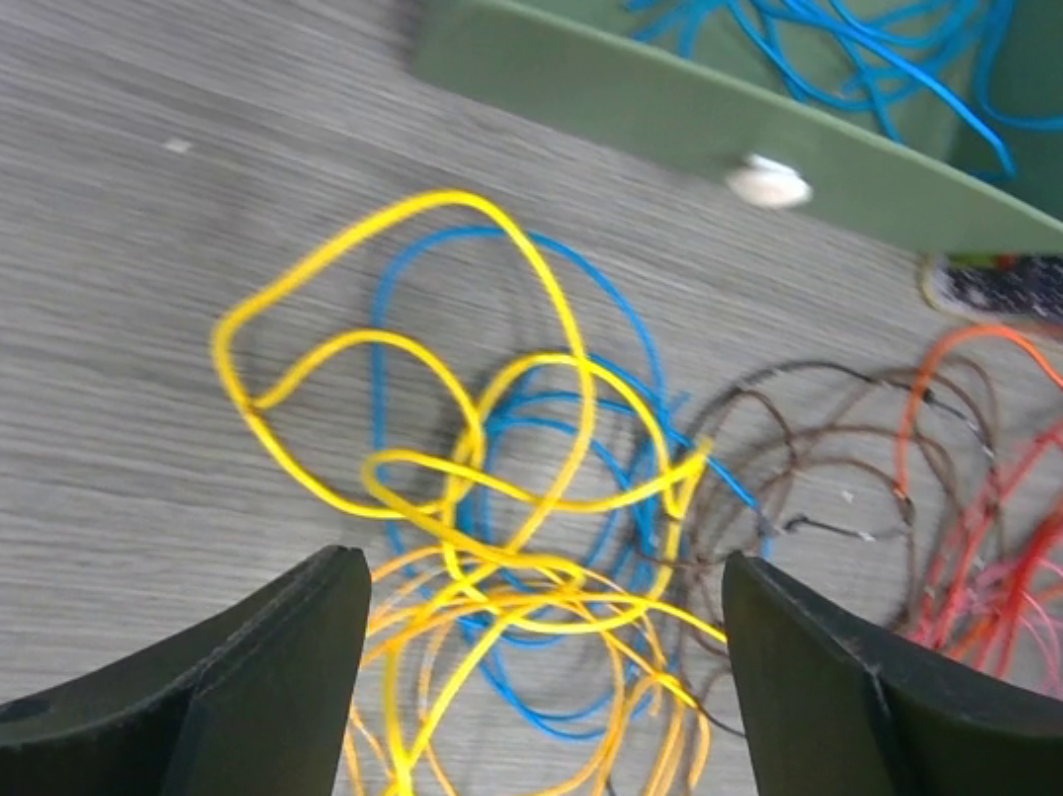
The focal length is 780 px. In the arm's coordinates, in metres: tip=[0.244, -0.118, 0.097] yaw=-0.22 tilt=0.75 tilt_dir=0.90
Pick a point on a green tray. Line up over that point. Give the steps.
Green tray: at (556, 60)
Spot straight below the gripper: (447, 486)
Offset right in the picture ≈ 0.015 m
Offset up in the picture ≈ 0.099 m
Picture right, in the arm's axes = (cos(yaw), sin(yaw)) = (cos(-0.22), sin(-0.22)) = (0.976, -0.218)
Picture up, in the arm's axes = (-sin(yaw), cos(yaw)) = (0.218, 0.976)
Move = offset right × picture right + offset up × picture up = 0.015 × (0.976, -0.218) + 0.099 × (0.218, 0.976) = (0.036, 0.093) m
Target = tip + move = (0.244, -0.118) + (0.036, 0.093) = (0.280, -0.025) m
Length of the move = √(0.036² + 0.093²) = 0.100 m
Already lined up (within 0.02 m)? 0.100 ≥ 0.02, so no
